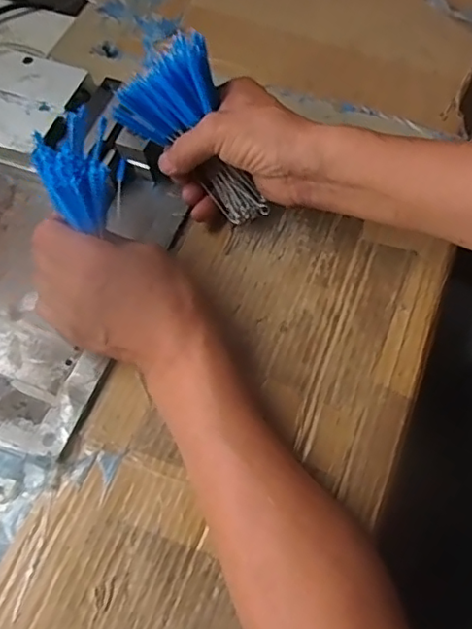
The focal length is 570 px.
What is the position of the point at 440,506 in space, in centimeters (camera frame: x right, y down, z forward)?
(17.3, 16.2, 46.7)

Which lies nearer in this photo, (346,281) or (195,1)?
(346,281)

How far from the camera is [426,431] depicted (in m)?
0.49

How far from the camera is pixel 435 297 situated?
0.43 meters

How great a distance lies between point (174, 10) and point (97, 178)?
32.4 centimetres

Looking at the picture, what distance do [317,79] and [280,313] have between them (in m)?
0.24

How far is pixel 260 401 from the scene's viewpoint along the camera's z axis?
1.269ft

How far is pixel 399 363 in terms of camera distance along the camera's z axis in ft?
1.34

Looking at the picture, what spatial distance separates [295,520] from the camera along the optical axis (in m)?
0.31

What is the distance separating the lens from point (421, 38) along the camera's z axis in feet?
1.80

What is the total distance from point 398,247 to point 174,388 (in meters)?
0.21

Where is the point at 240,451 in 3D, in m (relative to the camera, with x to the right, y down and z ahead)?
(0.004, 0.081, 0.337)

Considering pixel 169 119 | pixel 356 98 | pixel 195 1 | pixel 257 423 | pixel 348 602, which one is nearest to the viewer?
pixel 348 602

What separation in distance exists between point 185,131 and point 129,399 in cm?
20.1

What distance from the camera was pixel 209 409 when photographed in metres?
0.35

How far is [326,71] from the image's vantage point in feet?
1.75

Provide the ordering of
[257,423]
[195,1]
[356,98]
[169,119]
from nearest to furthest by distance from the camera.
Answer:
[257,423]
[169,119]
[356,98]
[195,1]

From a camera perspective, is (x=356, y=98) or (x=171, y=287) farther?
(x=356, y=98)

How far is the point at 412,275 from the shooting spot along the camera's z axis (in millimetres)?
440

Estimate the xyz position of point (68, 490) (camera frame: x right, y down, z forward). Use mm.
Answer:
(-110, 118, 391)

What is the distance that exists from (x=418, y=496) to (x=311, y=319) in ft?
0.60

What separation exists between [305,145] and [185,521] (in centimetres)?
25.9

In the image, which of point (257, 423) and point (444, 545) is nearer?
point (257, 423)
